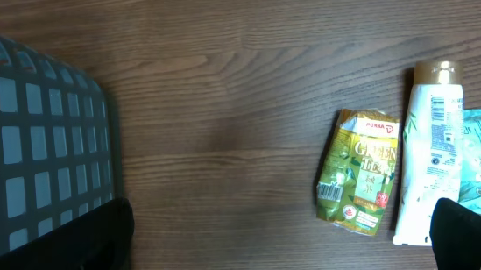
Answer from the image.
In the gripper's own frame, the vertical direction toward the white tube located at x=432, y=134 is down.
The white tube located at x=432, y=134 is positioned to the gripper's right.
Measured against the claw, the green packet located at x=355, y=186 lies right.
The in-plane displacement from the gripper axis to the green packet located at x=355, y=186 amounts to 3.4 inches to the right and 5.3 inches down.
